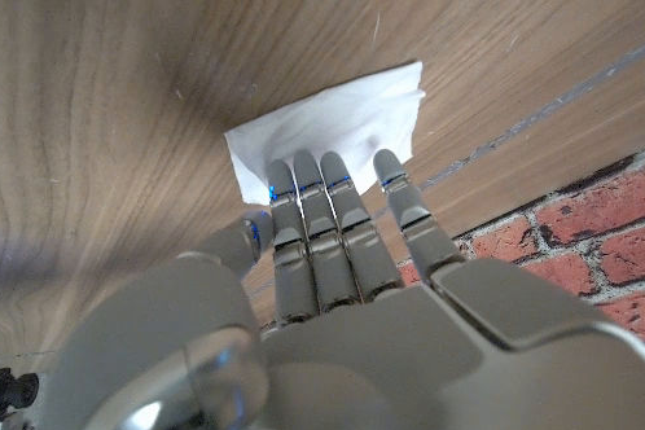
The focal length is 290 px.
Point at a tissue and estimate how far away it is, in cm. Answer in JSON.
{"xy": [333, 119], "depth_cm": 15.5}
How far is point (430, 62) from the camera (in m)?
0.15
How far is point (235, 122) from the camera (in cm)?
15.6
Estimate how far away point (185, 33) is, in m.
0.11
